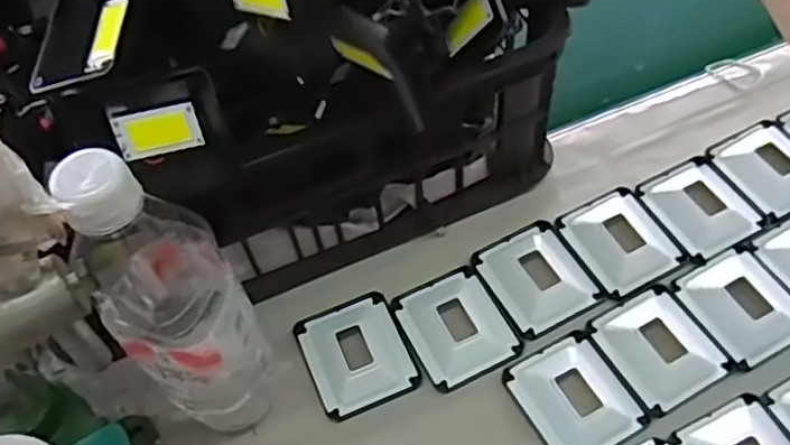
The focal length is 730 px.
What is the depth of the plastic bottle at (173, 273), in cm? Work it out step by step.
Edges: (85, 148), (243, 429)
Actual span ≈ 17.5 cm
Span in the image = sqrt((243 - 85)^2 + (429 - 148)^2) = 322 px
Distance = focal length * actual span / span in the image = 730 * 17.5 / 322 = 39.7 cm
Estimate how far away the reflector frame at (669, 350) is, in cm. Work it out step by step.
Edges: (624, 303), (695, 394)
Actual span ≈ 7.7 cm
Span in the image = sqrt((695 - 624)^2 + (394 - 303)^2) = 115 px
Distance = focal length * actual span / span in the image = 730 * 7.7 / 115 = 48.9 cm
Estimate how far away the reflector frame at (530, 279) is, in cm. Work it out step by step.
Edges: (505, 238), (566, 321)
Actual span ≈ 7.3 cm
Span in the image = sqrt((566 - 505)^2 + (321 - 238)^2) = 103 px
Distance = focal length * actual span / span in the image = 730 * 7.3 / 103 = 51.7 cm
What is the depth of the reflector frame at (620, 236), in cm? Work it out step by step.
Edges: (588, 203), (651, 282)
Actual span ≈ 7.4 cm
Span in the image = sqrt((651 - 588)^2 + (282 - 203)^2) = 101 px
Distance = focal length * actual span / span in the image = 730 * 7.4 / 101 = 53.5 cm
